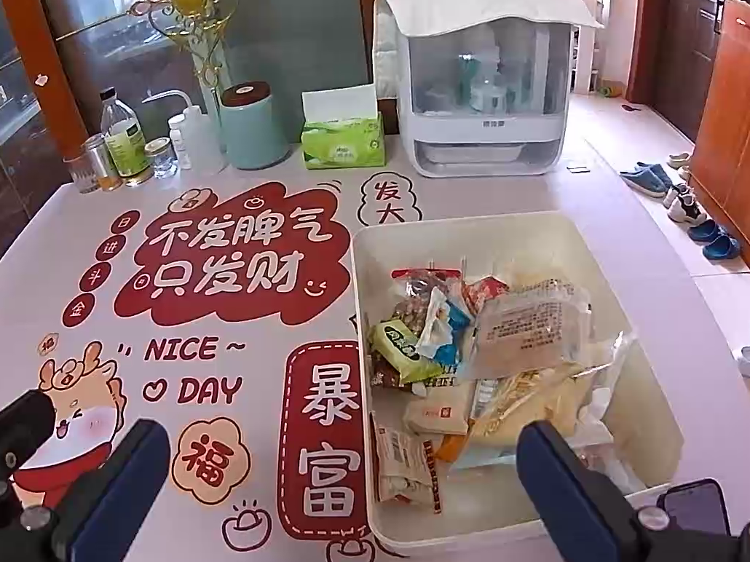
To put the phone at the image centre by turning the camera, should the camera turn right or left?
Right

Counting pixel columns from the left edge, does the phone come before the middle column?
No

